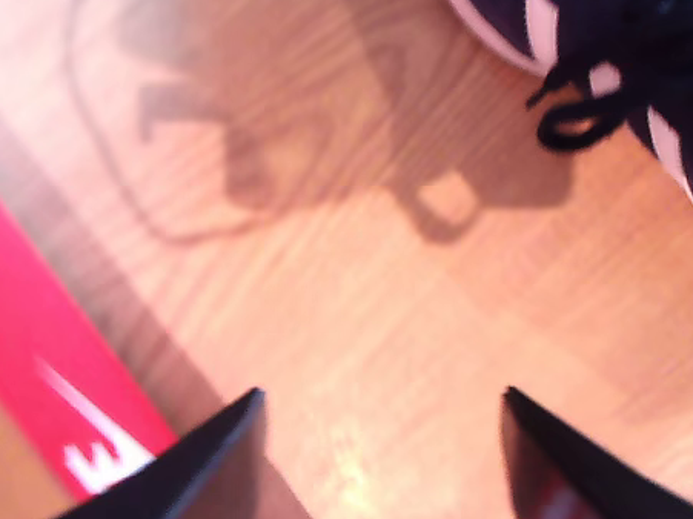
Between the point at (x=541, y=449) and the point at (x=434, y=349), which is nearer the lens? Format: JSON
=> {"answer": "point at (x=541, y=449)"}
Depth of the point at (x=583, y=346) from the viewer in cm? Format: JSON
=> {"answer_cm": 27.1}
How far is the point at (x=212, y=20) from where the picture was taken in cm? Format: JSON
=> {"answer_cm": 27.2}
